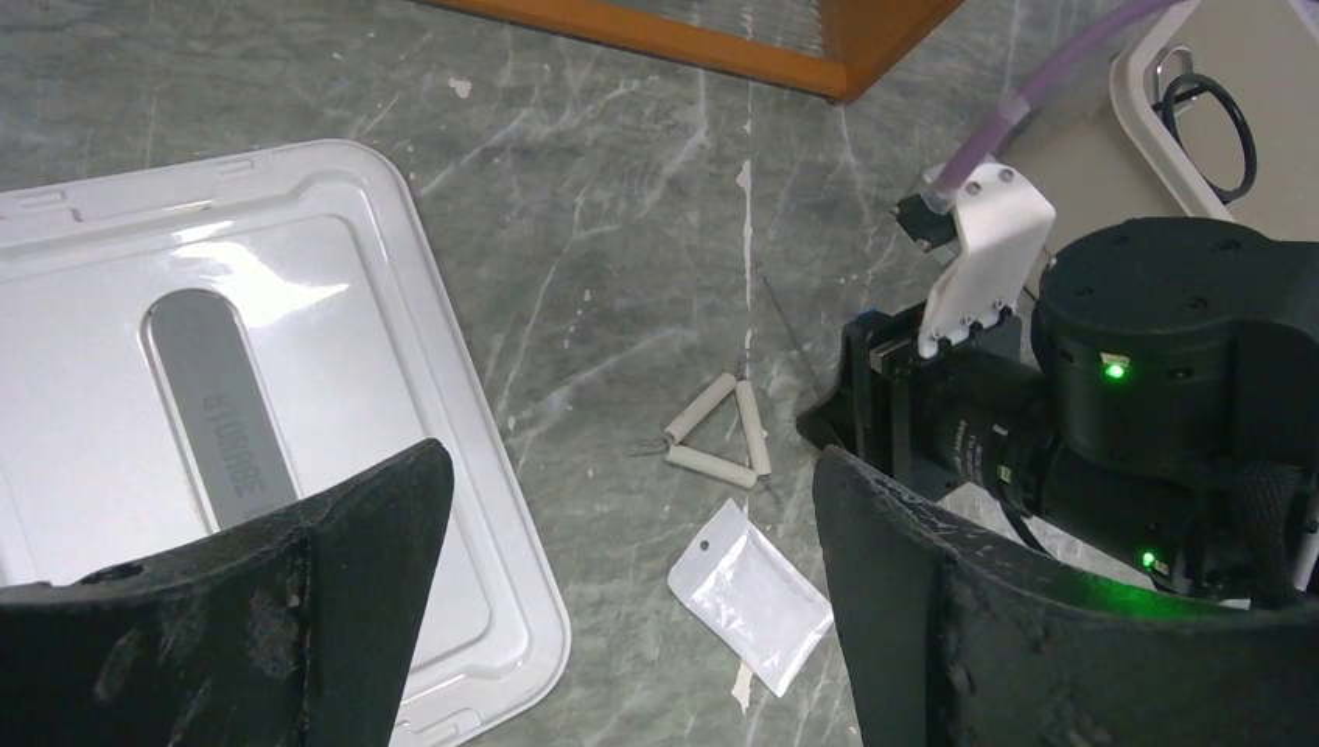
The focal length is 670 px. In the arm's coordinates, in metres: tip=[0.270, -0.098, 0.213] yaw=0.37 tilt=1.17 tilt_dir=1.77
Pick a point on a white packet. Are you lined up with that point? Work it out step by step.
White packet: pixel (734, 582)
Where the gripper would land if lowered straight down: (495, 506)
Offset right in the image: about 0.132 m
Offset up in the image: about -0.037 m
Image right, in the arm's axes = (cos(yaw), sin(yaw)) = (cos(0.37), sin(0.37)) = (0.932, 0.362)
Image up, in the arm's axes = (-sin(yaw), cos(yaw)) = (-0.362, 0.932)
Move = offset right * image right + offset up * image up = 0.132 * (0.932, 0.362) + (-0.037) * (-0.362, 0.932) = (0.136, 0.013) m
New position = tip + move = (0.270, -0.098) + (0.136, 0.013) = (0.406, -0.085) m
Distance to move = sqrt(0.136^2 + 0.013^2) = 0.137 m
Lined up (within 0.02 m)? 0.137 >= 0.02, so no
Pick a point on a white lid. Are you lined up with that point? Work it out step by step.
White lid: pixel (282, 226)
Where the gripper would land if lowered straight down: (495, 506)
Offset right in the image: about -0.109 m
Offset up in the image: about 0.126 m
Image right, in the arm's axes = (cos(yaw), sin(yaw)) = (cos(0.37), sin(0.37)) = (0.932, 0.362)
Image up, in the arm's axes = (-sin(yaw), cos(yaw)) = (-0.362, 0.932)
Move = offset right * image right + offset up * image up = -0.109 * (0.932, 0.362) + 0.126 * (-0.362, 0.932) = (-0.147, 0.078) m
New position = tip + move = (0.270, -0.098) + (-0.147, 0.078) = (0.123, -0.020) m
Distance to move = sqrt((-0.147)^2 + 0.078^2) = 0.166 m
Lined up (within 0.02 m)? 0.166 >= 0.02, so no
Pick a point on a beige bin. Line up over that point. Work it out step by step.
Beige bin: pixel (1102, 159)
Where the gripper would land if lowered straight down: (495, 506)
Offset right in the image: about 0.312 m
Offset up in the image: about 0.199 m
Image right, in the arm's axes = (cos(yaw), sin(yaw)) = (cos(0.37), sin(0.37)) = (0.932, 0.362)
Image up, in the arm's axes = (-sin(yaw), cos(yaw)) = (-0.362, 0.932)
Move = offset right * image right + offset up * image up = 0.312 * (0.932, 0.362) + 0.199 * (-0.362, 0.932) = (0.219, 0.298) m
New position = tip + move = (0.270, -0.098) + (0.219, 0.298) = (0.489, 0.200) m
Distance to move = sqrt(0.219^2 + 0.298^2) = 0.370 m
Lined up already (within 0.02 m)? 0.370 >= 0.02, so no
